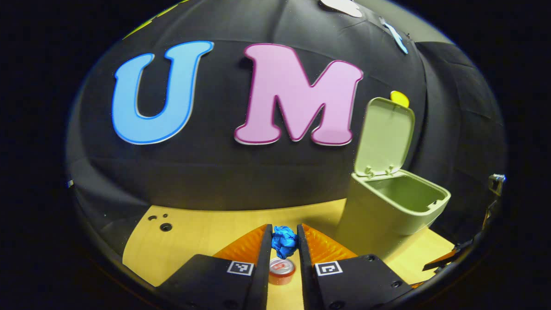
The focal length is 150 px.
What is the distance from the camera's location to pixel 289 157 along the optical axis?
41.9 cm

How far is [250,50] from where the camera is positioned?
278 millimetres

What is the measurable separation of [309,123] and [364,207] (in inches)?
10.77

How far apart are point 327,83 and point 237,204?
0.51 m

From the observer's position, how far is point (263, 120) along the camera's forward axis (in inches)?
14.13

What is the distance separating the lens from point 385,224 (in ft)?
0.51

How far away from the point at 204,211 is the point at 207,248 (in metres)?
0.20

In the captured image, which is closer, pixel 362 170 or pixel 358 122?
pixel 362 170

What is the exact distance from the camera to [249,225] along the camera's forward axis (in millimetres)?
455

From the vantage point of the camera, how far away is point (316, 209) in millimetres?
554

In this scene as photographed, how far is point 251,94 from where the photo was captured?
1.073 ft

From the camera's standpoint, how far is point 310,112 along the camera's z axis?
14.67 inches

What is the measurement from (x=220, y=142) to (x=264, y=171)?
0.16 meters

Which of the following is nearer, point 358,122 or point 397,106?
point 397,106

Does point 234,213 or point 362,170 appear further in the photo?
point 234,213

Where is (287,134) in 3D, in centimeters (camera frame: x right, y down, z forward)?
(3.1, -6.1, 38.8)

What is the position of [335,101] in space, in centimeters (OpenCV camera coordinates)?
(16.7, -17.3, 37.0)

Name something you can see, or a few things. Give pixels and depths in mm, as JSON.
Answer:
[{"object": "red pop can", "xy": [281, 270], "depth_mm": 270}, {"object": "blue crumpled paper", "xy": [284, 241], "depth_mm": 108}, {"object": "pale green bin", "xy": [392, 206], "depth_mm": 148}]
